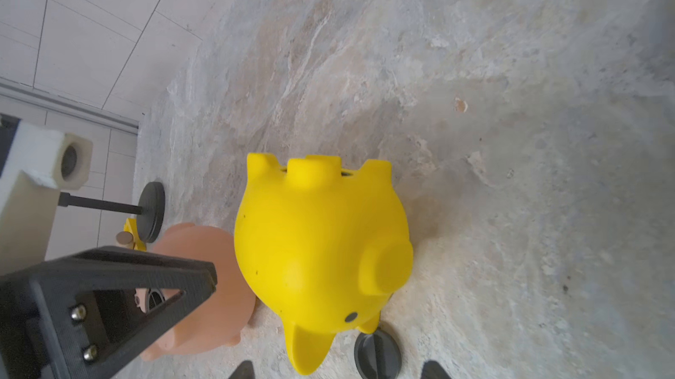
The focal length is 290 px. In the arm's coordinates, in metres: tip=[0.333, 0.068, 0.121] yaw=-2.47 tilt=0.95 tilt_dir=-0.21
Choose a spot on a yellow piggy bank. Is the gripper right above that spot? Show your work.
Yellow piggy bank: at (322, 250)
Where the gripper would land: (456, 330)
Gap right in the picture ≈ -0.027 m
Gap up in the picture ≈ 0.040 m
Picture right, in the arm's axes = (cos(yaw), sin(yaw)) = (cos(-2.47), sin(-2.47)) = (-0.783, -0.622)
Picture up, in the arm's axes = (-sin(yaw), cos(yaw)) = (0.622, -0.783)
Move = gap right × picture right + gap up × picture up = -0.027 × (-0.783, -0.622) + 0.040 × (0.622, -0.783) = (0.046, -0.015) m
Target = tip + move = (0.333, 0.068) + (0.046, -0.015) = (0.379, 0.053) m
Length of the move = √(0.046² + (-0.015)²) = 0.048 m
Lined up (within 0.02 m)? 0.048 ≥ 0.02, so no
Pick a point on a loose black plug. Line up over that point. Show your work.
Loose black plug: at (379, 359)
Where the gripper would land: (456, 330)
Gap right in the picture ≈ -0.053 m
Gap up in the picture ≈ -0.024 m
Picture right, in the arm's axes = (cos(yaw), sin(yaw)) = (cos(-2.47), sin(-2.47)) = (-0.783, -0.622)
Picture up, in the arm's axes = (-sin(yaw), cos(yaw)) = (0.622, -0.783)
Move = gap right × picture right + gap up × picture up = -0.053 × (-0.783, -0.622) + (-0.024) × (0.622, -0.783) = (0.027, 0.052) m
Target = tip + move = (0.333, 0.068) + (0.027, 0.052) = (0.360, 0.120) m
Length of the move = √(0.027² + 0.052²) = 0.059 m
Lined up to begin with (within 0.02 m)? 0.059 ≥ 0.02, so no
